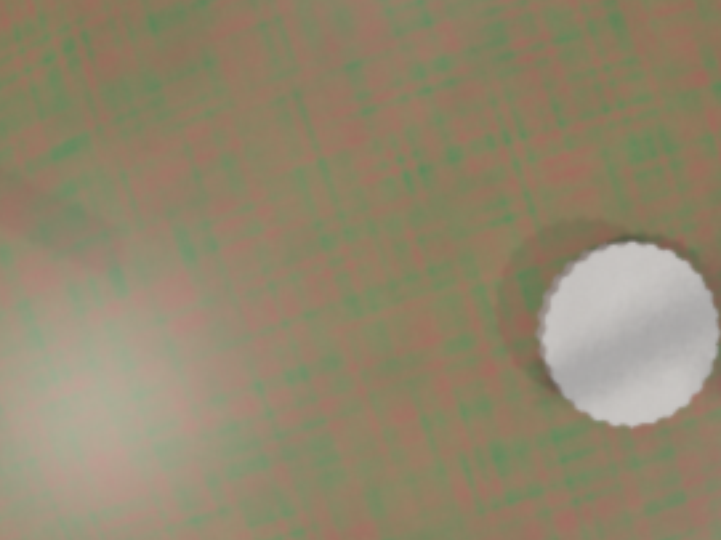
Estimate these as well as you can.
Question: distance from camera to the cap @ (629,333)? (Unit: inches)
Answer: 9.5

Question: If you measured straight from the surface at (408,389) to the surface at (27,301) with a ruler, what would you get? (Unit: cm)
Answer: 13.8

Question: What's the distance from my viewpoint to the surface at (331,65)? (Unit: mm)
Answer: 258

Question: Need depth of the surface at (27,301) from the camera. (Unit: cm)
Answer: 26.8

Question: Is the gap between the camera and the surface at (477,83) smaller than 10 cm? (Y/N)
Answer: N.

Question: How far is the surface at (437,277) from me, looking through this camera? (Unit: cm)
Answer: 25.9

